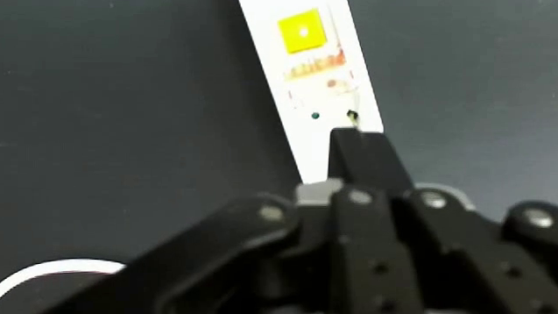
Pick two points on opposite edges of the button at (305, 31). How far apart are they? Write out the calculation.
Real size ≈ 2.1 cm
Opposite edges: (283, 39), (323, 25)
Size in pixels = √((323 − 283)² + (39 − 25)²) = 42 px
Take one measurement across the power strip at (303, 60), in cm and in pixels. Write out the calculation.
Real size ≈ 4.9 cm
Opposite edges: (265, 74), (358, 41)
Size in pixels = √((358 − 265)² + (74 − 41)²) = 99 px
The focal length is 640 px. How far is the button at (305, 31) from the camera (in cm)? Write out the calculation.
Depth = focal length × real size / size in pixels = 640 × 2.1 / 42 = 32.0 cm
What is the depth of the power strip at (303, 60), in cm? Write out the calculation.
Depth = focal length × real size / size in pixels = 640 × 4.9 / 99 = 31.7 cm
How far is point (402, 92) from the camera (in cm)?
37.2
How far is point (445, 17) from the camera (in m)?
0.357
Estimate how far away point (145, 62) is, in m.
0.358
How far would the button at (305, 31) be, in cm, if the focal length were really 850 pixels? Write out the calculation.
Depth = focal length × real size / size in pixels = 850 × 2.1 / 42 = 42.5 cm
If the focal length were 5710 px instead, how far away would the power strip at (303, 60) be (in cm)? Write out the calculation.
Depth = focal length × real size / size in pixels = 5710 × 4.9 / 99 = 282.6 cm
